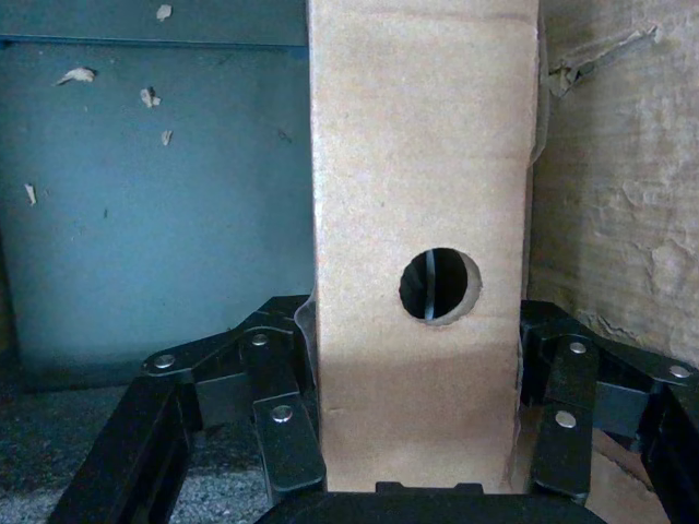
depth of the box at pixel (421, 164)
Report lengths in centimeters.
=> 11.2
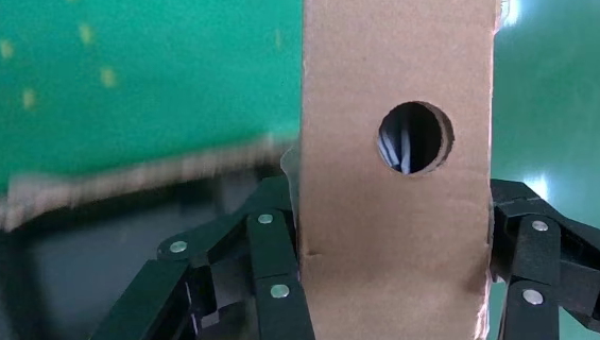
depth of the box at pixel (394, 50)
Report lengths in centimeters.
=> 11.3
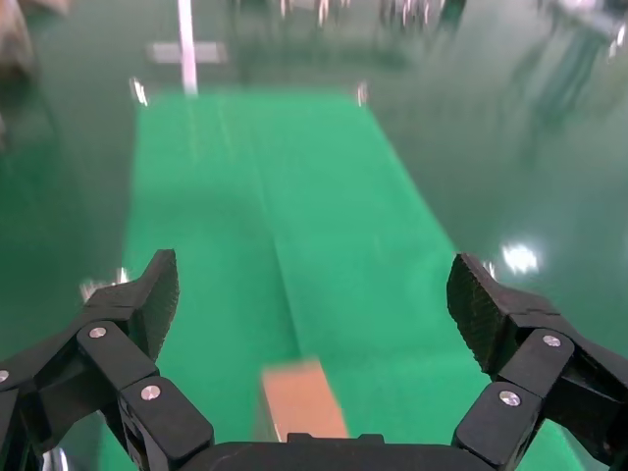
depth of point (365, 174)
Report lengths in centimeters.
=> 86.6
